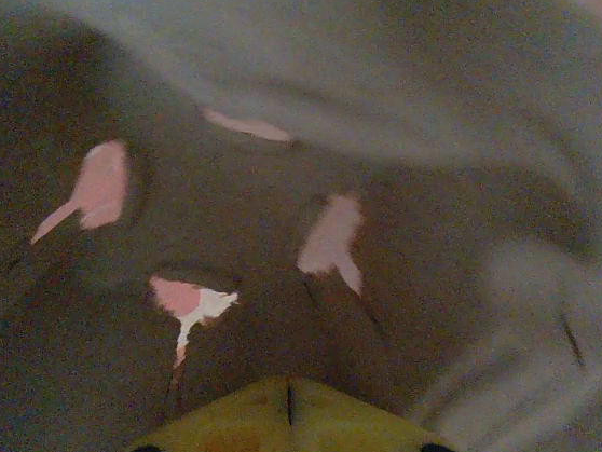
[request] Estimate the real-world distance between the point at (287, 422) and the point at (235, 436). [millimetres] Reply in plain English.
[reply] 9 mm
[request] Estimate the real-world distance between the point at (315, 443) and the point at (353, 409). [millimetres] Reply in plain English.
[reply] 11 mm
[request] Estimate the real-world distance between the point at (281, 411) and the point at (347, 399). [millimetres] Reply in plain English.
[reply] 13 mm
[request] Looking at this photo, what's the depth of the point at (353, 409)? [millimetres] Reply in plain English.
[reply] 72 mm from the camera.
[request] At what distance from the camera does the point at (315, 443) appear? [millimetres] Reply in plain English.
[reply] Its depth is about 64 mm.
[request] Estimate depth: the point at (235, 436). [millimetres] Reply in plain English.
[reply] 68 mm.
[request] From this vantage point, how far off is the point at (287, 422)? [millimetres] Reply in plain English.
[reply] Looks like 68 mm.
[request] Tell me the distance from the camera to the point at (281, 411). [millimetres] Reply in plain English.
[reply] Its depth is about 71 mm.
